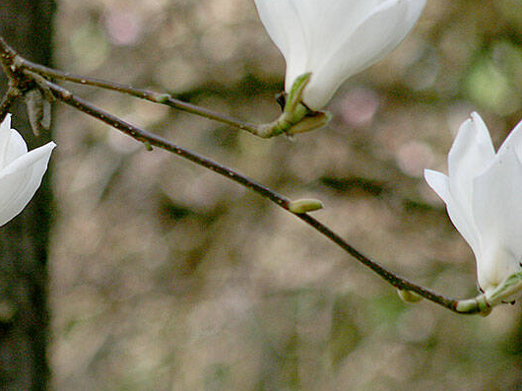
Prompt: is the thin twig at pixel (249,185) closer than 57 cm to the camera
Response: No.

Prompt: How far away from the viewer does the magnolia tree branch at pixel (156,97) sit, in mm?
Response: Approx. 754 mm.

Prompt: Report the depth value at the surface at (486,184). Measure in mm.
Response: Approx. 784 mm.

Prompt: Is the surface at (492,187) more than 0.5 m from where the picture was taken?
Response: Yes.

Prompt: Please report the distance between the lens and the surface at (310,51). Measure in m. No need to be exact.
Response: Approx. 0.79 m.

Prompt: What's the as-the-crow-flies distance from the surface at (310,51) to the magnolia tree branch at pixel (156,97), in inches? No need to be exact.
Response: Approx. 3 in.

